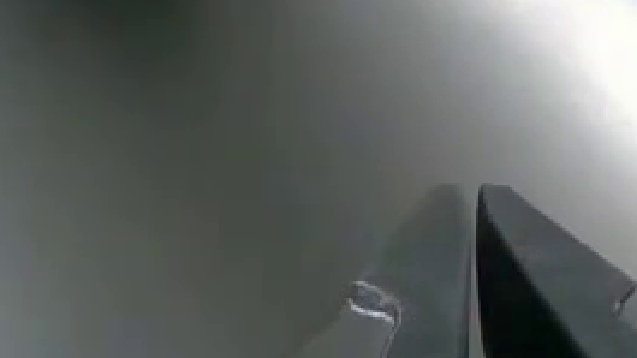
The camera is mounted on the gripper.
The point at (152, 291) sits 0.30 m from the camera.
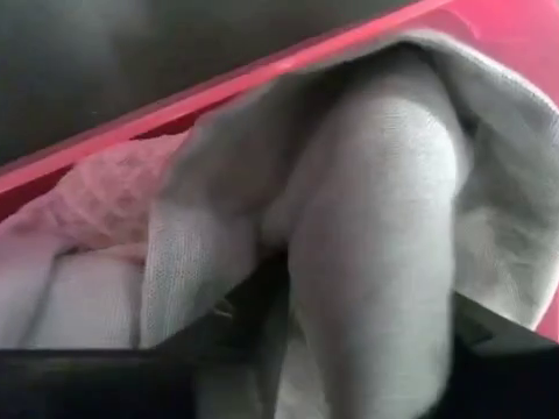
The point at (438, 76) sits 0.07 m from the camera.
